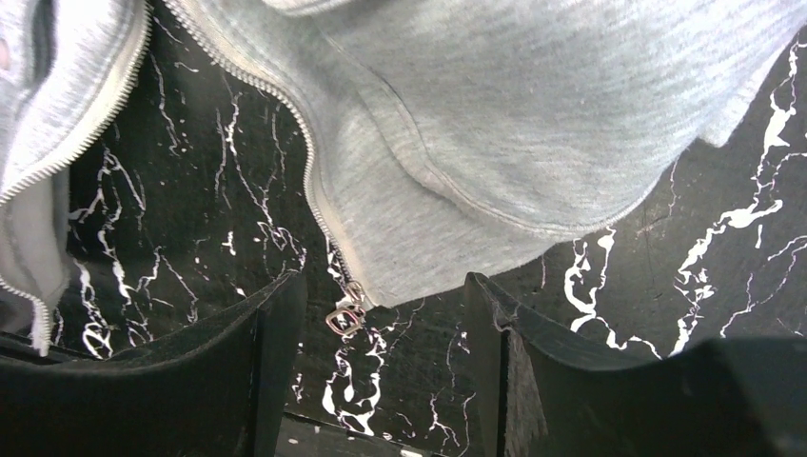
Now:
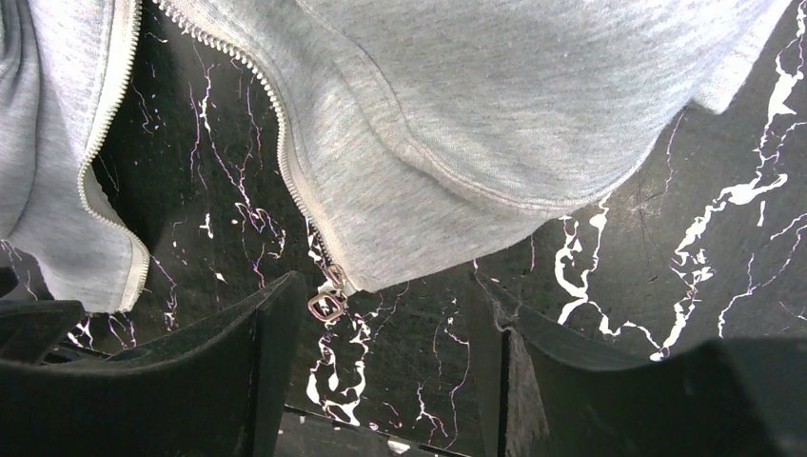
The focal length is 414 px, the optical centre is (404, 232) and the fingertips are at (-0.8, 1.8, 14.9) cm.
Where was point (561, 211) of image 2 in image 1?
[574, 236]
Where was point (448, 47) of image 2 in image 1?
[472, 88]
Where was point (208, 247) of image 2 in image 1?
[230, 263]
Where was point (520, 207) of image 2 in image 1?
[534, 231]
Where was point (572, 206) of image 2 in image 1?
[584, 231]
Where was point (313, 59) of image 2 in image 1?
[338, 90]
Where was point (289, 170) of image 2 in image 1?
[314, 193]
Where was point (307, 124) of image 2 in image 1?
[332, 150]
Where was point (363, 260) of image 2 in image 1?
[381, 277]
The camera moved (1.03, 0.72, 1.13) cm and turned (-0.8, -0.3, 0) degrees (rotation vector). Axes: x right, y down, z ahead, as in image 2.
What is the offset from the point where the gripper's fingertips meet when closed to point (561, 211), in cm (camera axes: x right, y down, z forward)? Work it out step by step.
In image 1: (574, 236)
Lens distortion: small
Without the rotation = (574, 236) rotated by (0.8, 0.3, 0) degrees = (577, 230)
Disparity in y = 230 - 211 = 19 px
Pixels from centre = 230 - 232 = -2 px
Depth = (focal length * move down - pixels from centre * move ahead) / disparity = (414 * 0.72 - (-2) * 1.13) / 19 = (298.08 - (-2.26)) / 19 = 300.34 / 19 = 15.8 cm
Right of the camera = (x - centre x) * depth / focal length = (561 - 404) * 15.8 / 414 = 6.0 cm
Down from the camera = (y - centre y) * depth / focal length = (211 - 232) * 15.8 / 414 = -0.8 cm
From the fingertips = (right, down, depth) - fingertips = (6.0, -0.8, 15.8) - (-0.8, 1.8, 14.9) = (6.8, -2.6, 0.9) cm
Would closing now pinch that exact spot? no
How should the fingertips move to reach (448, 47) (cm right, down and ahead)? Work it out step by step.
In image 1: (472, 88)
Lens distortion: small
Without the rotation = (472, 88) rotated by (0.8, 0.3, 0) degrees = (475, 81)
Disparity in y = 81 - 47 = 34 px
Pixels from centre = 81 - 232 = -151 px
Depth = (focal length * move down - pixels from centre * move ahead) / disparity = (414 * 0.72 - (-151) * 1.13) / 34 = (298.08 - (-170.63)) / 34 = 468.71 / 34 = 13.8 cm
Right of the camera = (x - centre x) * depth / focal length = (448 - 404) * 13.8 / 414 = 1.5 cm
Down from the camera = (y - centre y) * depth / focal length = (47 - 232) * 13.8 / 414 = -6.2 cm
From the fingertips = (right, down, depth) - fingertips = (1.5, -6.2, 13.8) - (-0.8, 1.8, 14.9) = (2.3, -8.0, -1.1) cm
Would closing now pinch that exact spot? no
